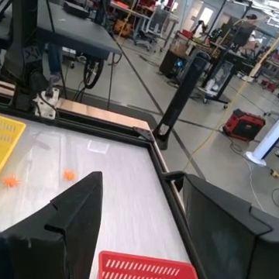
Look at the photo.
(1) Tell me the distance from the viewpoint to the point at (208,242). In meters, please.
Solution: 0.082 m
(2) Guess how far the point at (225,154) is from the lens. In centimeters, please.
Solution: 317.0 cm
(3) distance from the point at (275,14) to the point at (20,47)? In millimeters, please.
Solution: 4914 mm
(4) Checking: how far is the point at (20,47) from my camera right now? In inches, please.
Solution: 20.6 in
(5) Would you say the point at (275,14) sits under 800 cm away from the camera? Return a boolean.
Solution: true
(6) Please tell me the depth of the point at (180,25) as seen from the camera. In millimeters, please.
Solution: 4781 mm
